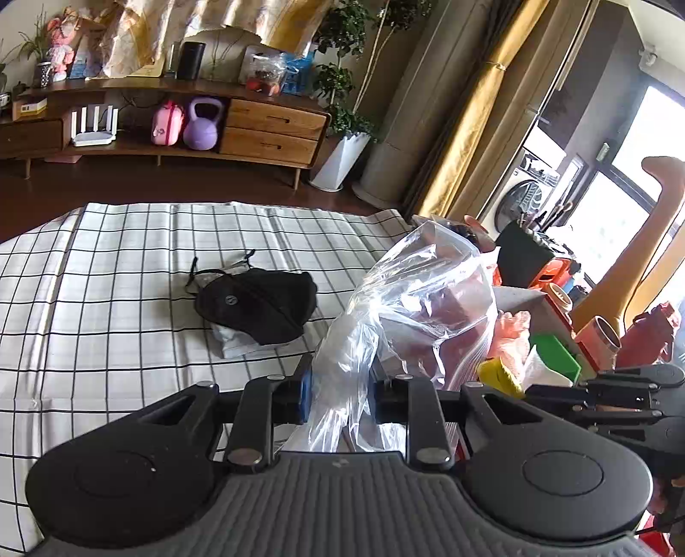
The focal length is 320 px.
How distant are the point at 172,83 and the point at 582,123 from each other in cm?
270.9

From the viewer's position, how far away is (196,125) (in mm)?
1273

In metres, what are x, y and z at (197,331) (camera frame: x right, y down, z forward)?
(-0.157, 0.051, 0.329)

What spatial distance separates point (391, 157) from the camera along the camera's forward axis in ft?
5.76

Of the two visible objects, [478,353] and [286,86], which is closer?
[478,353]

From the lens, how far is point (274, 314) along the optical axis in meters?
0.34

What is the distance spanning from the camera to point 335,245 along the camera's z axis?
0.55m

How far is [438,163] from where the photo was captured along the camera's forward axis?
5.292 ft

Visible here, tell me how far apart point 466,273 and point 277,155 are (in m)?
1.55

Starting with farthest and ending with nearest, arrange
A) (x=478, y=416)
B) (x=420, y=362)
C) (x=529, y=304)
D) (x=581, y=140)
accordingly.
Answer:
1. (x=581, y=140)
2. (x=529, y=304)
3. (x=420, y=362)
4. (x=478, y=416)

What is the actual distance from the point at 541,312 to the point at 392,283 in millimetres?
481

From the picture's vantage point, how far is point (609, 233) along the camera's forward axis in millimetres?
2143

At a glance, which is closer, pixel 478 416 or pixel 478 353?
pixel 478 416

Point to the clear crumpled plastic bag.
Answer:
(411, 304)

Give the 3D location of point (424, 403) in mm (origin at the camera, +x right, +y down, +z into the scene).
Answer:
(24, 32, 82)

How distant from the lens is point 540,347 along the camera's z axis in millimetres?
413

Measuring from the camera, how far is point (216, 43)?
4.080ft

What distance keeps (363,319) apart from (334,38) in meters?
1.65
